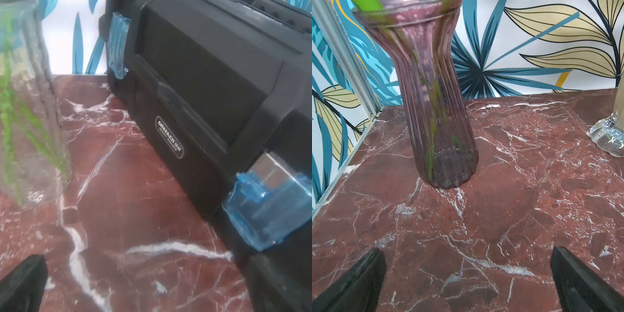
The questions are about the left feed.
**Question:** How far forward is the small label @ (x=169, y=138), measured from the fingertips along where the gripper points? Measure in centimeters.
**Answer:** Approximately 18.0cm.

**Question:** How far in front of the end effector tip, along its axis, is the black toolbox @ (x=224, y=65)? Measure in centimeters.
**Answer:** Approximately 11.7cm.

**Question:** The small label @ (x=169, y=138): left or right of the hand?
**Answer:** Right.

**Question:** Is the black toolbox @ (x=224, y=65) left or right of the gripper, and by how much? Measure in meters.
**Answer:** 0.062m to the right.

